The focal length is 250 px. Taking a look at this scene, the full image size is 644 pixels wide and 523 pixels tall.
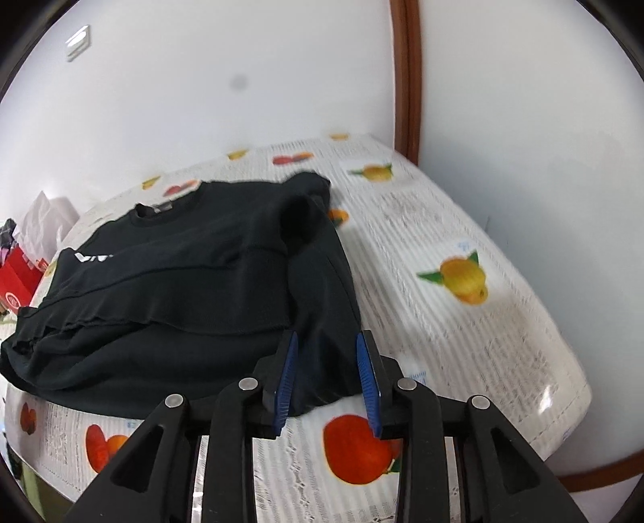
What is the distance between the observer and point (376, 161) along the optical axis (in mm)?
424

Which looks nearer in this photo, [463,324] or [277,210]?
[463,324]

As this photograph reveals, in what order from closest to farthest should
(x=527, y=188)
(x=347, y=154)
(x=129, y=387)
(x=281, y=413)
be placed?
1. (x=281, y=413)
2. (x=129, y=387)
3. (x=527, y=188)
4. (x=347, y=154)

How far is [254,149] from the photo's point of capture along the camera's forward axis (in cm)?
52.5

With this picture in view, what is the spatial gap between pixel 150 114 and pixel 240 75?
0.777 ft

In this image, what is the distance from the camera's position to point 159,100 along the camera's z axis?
370 mm

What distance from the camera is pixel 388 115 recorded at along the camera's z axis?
0.54 metres

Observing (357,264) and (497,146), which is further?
(497,146)

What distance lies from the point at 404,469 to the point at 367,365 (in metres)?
0.05

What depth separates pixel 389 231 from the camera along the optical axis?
0.28 m

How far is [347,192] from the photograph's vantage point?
344 mm

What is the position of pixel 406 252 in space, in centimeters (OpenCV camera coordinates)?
(8.4, -2.4, 25.7)

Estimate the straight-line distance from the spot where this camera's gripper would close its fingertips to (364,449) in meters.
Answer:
0.08

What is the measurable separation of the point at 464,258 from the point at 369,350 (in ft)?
0.67

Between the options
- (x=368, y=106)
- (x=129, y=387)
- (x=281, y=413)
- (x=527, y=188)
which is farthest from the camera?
(x=368, y=106)

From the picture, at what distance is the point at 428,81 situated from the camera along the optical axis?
1.311ft

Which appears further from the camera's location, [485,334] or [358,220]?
[358,220]

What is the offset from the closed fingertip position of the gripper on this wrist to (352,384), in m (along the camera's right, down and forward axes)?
(0.015, 0.033, 0.017)

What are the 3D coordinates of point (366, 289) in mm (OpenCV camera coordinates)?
(36, 13, 228)

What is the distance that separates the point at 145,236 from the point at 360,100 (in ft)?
1.80

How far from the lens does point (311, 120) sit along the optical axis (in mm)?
518

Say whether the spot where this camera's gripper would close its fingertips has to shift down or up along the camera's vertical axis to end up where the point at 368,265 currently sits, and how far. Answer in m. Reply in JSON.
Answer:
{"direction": "up", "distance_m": 0.046}

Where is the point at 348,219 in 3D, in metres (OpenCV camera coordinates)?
(0.025, -0.069, 0.301)

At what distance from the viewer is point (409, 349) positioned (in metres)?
0.18

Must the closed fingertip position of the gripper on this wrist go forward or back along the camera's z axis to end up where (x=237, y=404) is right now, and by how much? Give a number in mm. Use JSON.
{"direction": "back", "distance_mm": 65}

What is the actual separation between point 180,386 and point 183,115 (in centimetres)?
57.8

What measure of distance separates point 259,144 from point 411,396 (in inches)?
24.22
